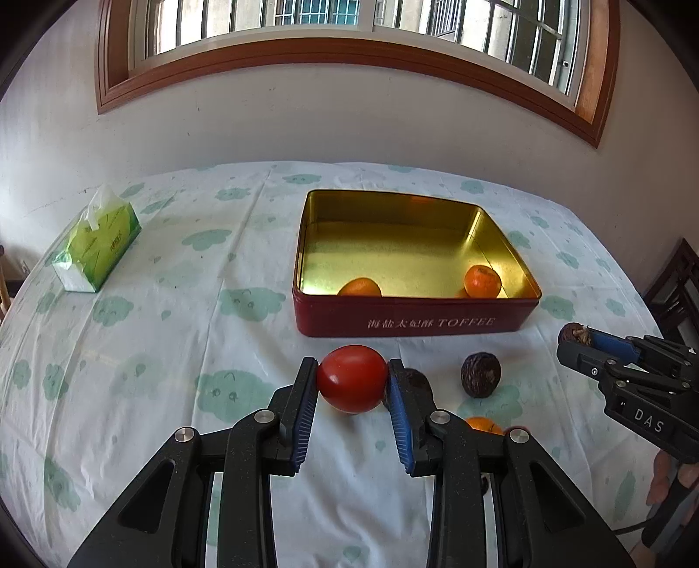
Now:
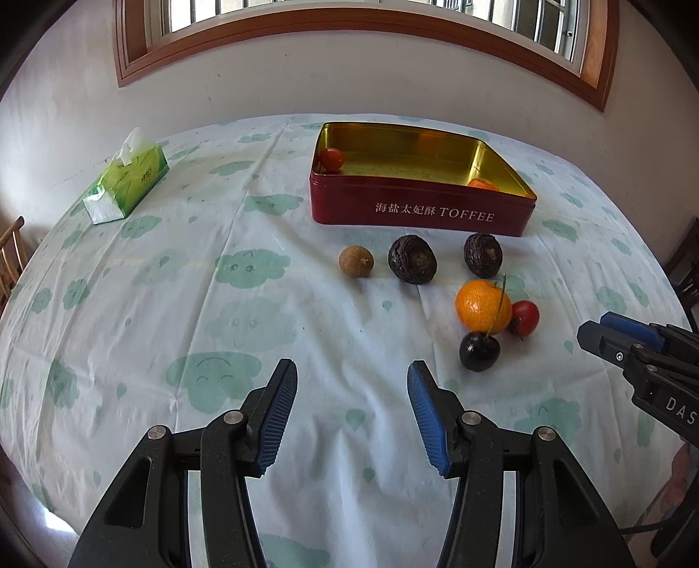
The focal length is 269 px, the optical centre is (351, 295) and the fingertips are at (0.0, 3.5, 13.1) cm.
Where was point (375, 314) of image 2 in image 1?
[367, 456]
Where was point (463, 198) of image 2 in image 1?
[463, 307]
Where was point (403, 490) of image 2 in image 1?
out of view
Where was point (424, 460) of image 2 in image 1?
out of view
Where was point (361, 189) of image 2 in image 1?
[352, 306]
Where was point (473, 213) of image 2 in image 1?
[473, 320]
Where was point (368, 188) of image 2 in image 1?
[360, 305]
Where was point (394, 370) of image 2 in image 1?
[387, 511]
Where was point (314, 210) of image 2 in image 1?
[299, 322]
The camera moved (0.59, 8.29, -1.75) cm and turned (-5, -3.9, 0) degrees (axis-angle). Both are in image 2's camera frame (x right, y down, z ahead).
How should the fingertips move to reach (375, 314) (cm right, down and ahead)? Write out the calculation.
Match in image 1: (367, 456)
Lens distortion: too large to triangulate
Depth ≈ 18.7 cm
Right of the camera = (x − centre x) × depth ÷ focal length = (375 − 351) × 18.7 ÷ 269 = 1.7 cm
Down from the camera = (y − centre y) × depth ÷ focal length = (314 − 295) × 18.7 ÷ 269 = 1.3 cm
From the fingertips = (right, down, depth) − fingertips = (1.7, 1.3, 18.7) − (0.0, 3.5, 13.1) = (1.7, -2.2, 5.6) cm
Would the fingertips close on that exact spot? no
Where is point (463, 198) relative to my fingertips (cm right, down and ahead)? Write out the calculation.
Match in image 1: (463, 307)
Lens distortion: too large to triangulate
Depth ≈ 22.2 cm
Right of the camera ≈ 10.3 cm
Down from the camera ≈ -9.0 cm
From the fingertips = (right, down, depth) − fingertips = (10.3, -9.0, 22.2) − (0.0, 3.5, 13.1) = (10.3, -12.5, 9.1) cm
Would the fingertips close on that exact spot? no
